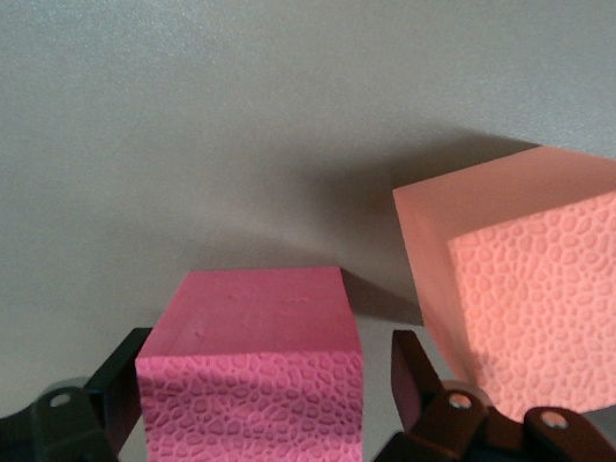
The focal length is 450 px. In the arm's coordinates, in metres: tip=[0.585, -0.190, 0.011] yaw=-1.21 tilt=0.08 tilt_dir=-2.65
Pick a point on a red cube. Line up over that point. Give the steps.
Red cube: pixel (252, 363)
Where the gripper would land: (273, 358)
Gap right in the image ≈ -0.003 m
Gap up in the image ≈ 0.024 m
Image right, in the arm's axes = (cos(yaw), sin(yaw)) = (cos(-1.21), sin(-1.21)) = (0.353, -0.936)
Image up, in the arm's axes = (-sin(yaw), cos(yaw)) = (0.936, 0.353)
Move = gap right × image right + gap up × image up = -0.003 × (0.353, -0.936) + 0.024 × (0.936, 0.353) = (0.021, 0.011) m
Target = tip + move = (0.585, -0.190) + (0.021, 0.011) = (0.606, -0.179) m
Distance to move = √(0.021² + 0.011²) = 0.024 m
Lined up before moving (within 0.02 m)? 0.024 ≥ 0.02, so no
